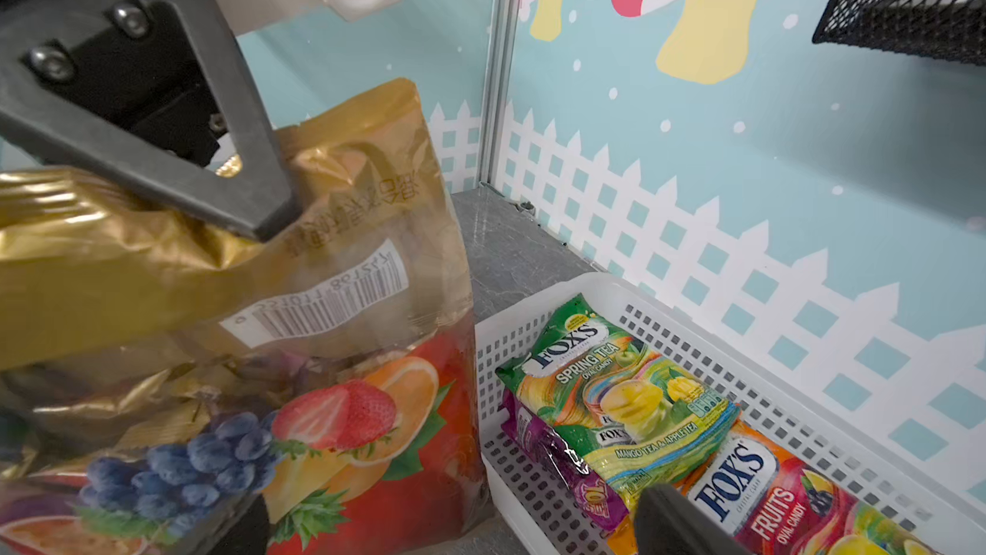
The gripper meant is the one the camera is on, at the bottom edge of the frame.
Query: tcp to the purple bag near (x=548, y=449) along the approach axis, how far
Result: About 18.9 cm.
Query: what's the side-to-side gap from the fingers to the purple bag
Result: 8.2 cm to the right.
Query: Lateral offset direction of the white basket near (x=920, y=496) relative to the TCP: left or right?
Result: Right.
